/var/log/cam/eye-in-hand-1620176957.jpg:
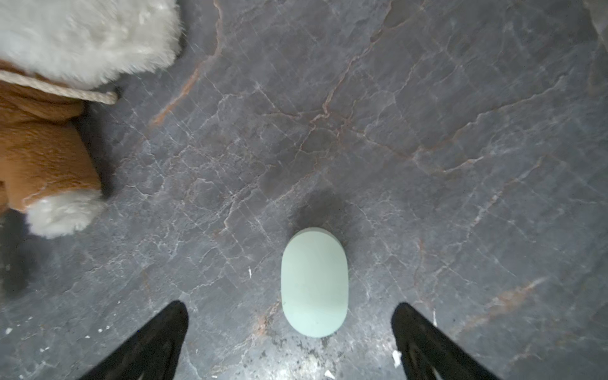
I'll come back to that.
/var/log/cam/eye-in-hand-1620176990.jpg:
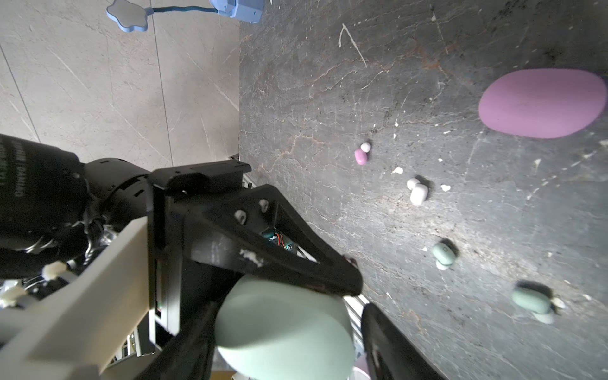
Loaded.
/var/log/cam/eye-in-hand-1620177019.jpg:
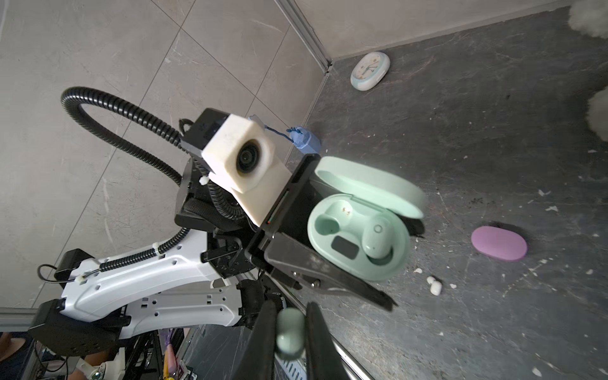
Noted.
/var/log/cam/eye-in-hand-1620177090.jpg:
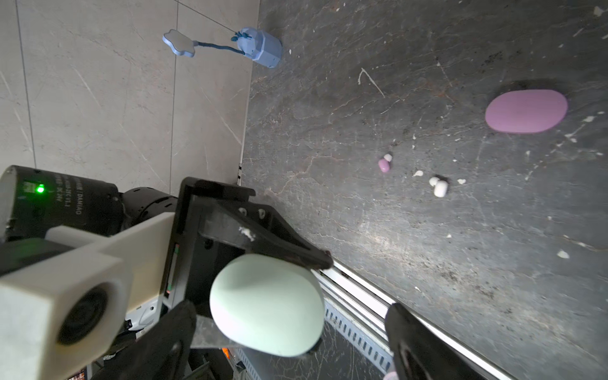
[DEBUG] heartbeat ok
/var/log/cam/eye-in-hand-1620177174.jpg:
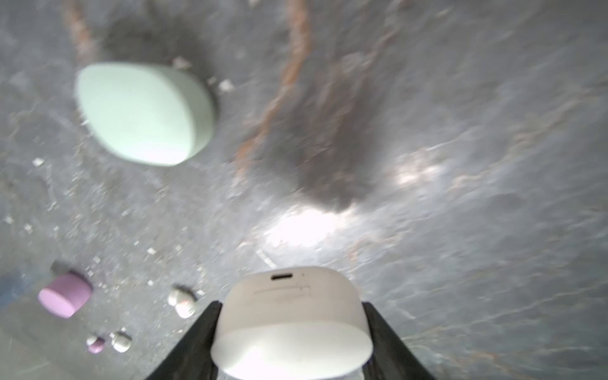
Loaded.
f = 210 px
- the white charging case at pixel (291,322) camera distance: 6.7 cm
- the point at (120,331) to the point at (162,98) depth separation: 22.0 cm
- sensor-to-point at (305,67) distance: 9.1 cm
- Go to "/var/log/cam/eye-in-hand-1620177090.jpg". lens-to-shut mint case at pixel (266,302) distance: 10.4 cm
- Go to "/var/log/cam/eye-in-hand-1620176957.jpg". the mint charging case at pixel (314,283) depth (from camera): 12.7 cm
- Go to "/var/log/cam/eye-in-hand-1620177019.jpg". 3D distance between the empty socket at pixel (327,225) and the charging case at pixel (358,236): 2.1 cm
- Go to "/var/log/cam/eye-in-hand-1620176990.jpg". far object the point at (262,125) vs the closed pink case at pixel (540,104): The point at (262,125)
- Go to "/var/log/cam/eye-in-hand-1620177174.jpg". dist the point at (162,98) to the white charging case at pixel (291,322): 9.2 cm
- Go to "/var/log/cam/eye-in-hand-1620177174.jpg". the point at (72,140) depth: 14.6 cm
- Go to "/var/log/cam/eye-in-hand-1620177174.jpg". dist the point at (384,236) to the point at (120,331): 38.9 cm
